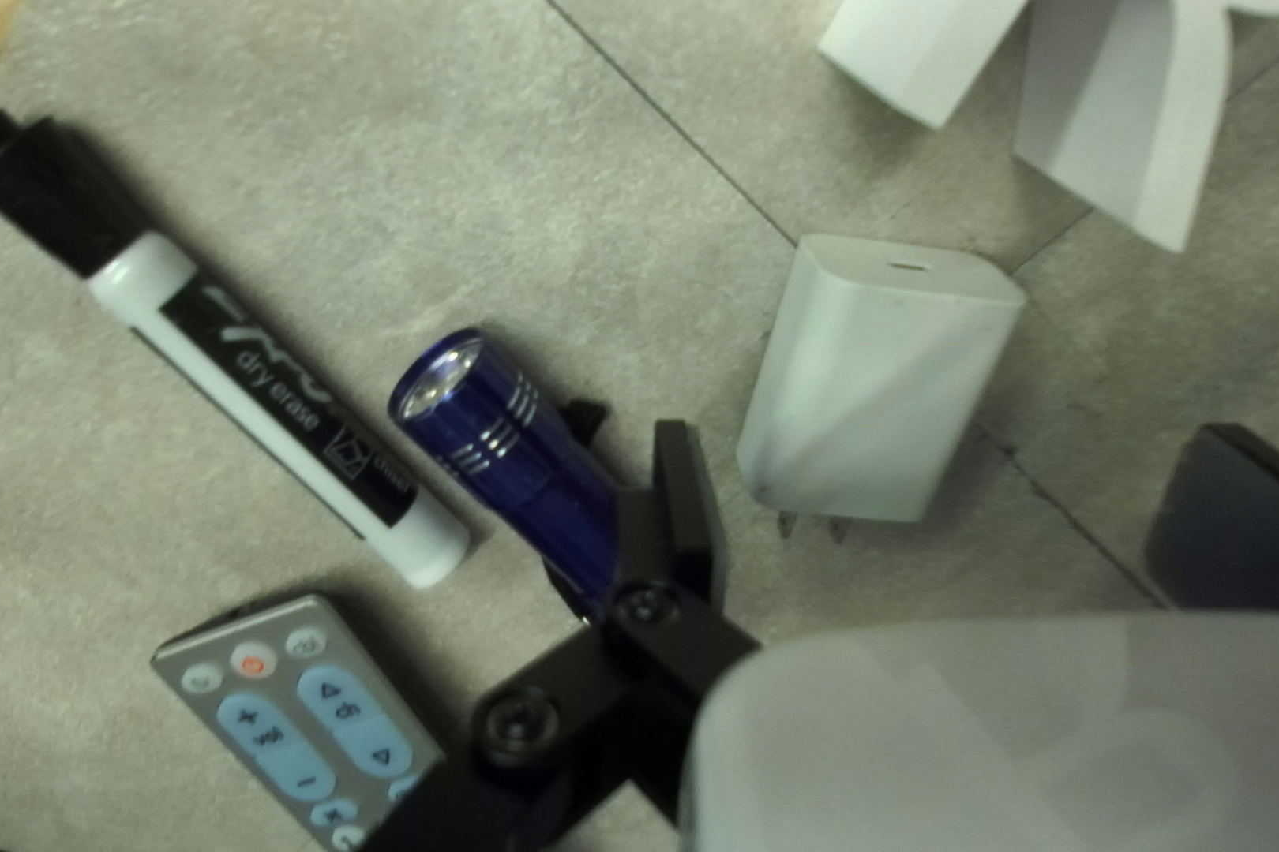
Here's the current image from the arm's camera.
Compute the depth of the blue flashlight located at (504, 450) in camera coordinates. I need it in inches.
6.5 in
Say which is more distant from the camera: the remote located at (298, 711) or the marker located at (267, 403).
the remote
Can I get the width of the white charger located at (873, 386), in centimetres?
4.1 cm
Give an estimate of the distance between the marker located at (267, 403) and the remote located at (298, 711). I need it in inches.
3.5 in
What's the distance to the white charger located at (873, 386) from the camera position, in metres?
0.158 m
